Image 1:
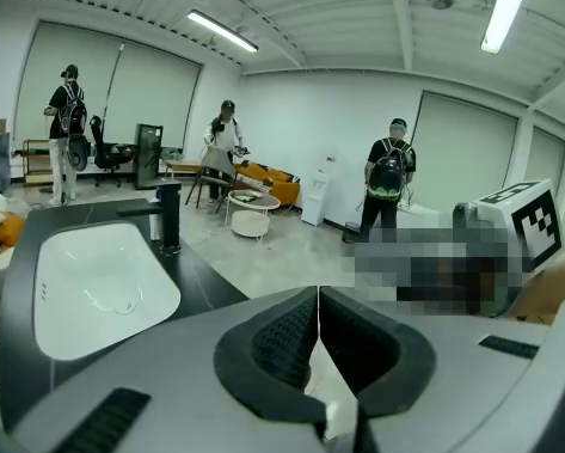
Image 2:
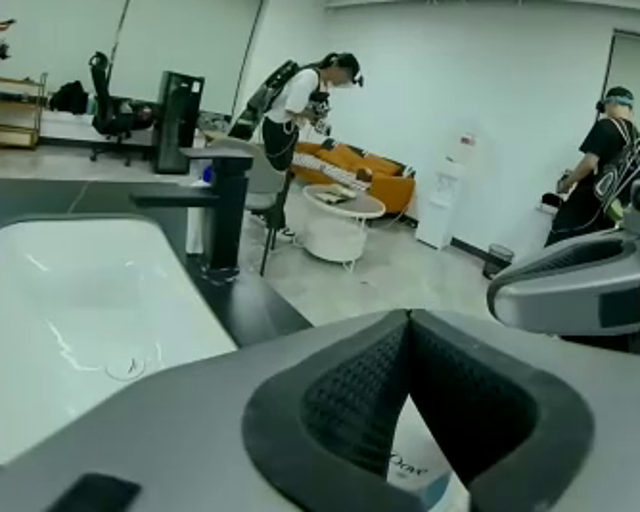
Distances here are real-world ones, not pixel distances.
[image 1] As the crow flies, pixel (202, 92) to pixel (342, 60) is 3.25 m.
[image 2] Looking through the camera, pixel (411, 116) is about 3.08 m away.
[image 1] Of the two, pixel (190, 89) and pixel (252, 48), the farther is pixel (190, 89).
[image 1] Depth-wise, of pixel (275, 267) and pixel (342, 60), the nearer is pixel (275, 267).
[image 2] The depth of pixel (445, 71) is 2.63 m.
